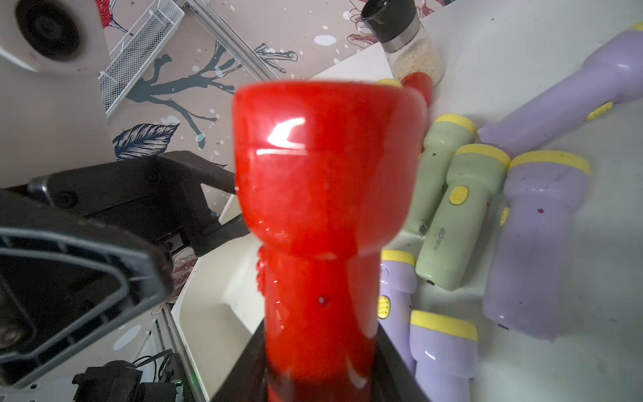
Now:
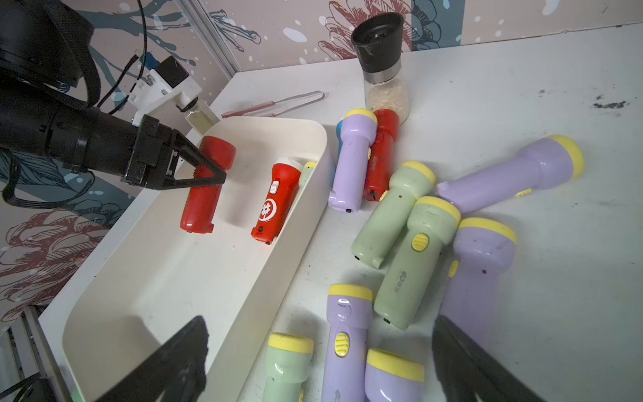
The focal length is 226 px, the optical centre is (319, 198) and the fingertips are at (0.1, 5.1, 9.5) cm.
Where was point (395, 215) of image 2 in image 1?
[432, 175]
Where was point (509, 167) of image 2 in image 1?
[572, 84]
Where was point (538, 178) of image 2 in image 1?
[618, 85]
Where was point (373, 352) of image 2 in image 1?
[416, 312]
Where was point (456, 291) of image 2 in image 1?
[507, 239]
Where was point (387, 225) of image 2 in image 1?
[425, 187]
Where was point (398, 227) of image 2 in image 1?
[437, 186]
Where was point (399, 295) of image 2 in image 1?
[439, 252]
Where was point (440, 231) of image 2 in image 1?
[483, 179]
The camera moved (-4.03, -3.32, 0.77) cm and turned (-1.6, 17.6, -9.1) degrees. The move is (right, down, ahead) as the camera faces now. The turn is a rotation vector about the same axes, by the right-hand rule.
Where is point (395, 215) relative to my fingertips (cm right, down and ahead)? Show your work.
Same point in image 1: (432, 175)
Lens distortion: small
With the camera's turn undone = (432, 175) rotated by (1.6, -17.6, 9.1) degrees = (357, 182)
Disparity in x = 357 - 395 = -38 px
Pixels from centre = 357 - 319 = 38 px
Depth = (focal length * move right - pixels from centre * move ahead) / disparity = (226 * (-4.03) - 38 * 0.77) / (-38) = (-910.78 - 29.26) / (-38) = -940.04 / (-38) = 24.7 cm
Right of the camera: about 8.3 cm
Down from the camera: about 1.7 cm
From the fingertips = (right, down, depth) - fingertips = (8.3, 1.7, 24.7) - (0.1, 5.1, 9.5) = (8.2, -3.4, 15.2) cm
Between the fingers? no
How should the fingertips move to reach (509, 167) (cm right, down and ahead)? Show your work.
Same point in image 1: (572, 84)
Lens distortion: small
With the camera's turn undone = (572, 84) rotated by (1.6, -17.6, 9.1) degrees = (465, 131)
Disparity in x = 465 - 509 = -44 px
Pixels from centre = 465 - 319 = 146 px
Depth = (focal length * move right - pixels from centre * move ahead) / disparity = (226 * (-4.03) - 146 * 0.77) / (-44) = (-910.78 - 112.42) / (-44) = -1023.2 / (-44) = 23.3 cm
Right of the camera: about 19.6 cm
Down from the camera: about -3.0 cm
From the fingertips = (right, down, depth) - fingertips = (19.6, -3.0, 23.3) - (0.1, 5.1, 9.5) = (19.5, -8.1, 13.8) cm
Between the fingers? no
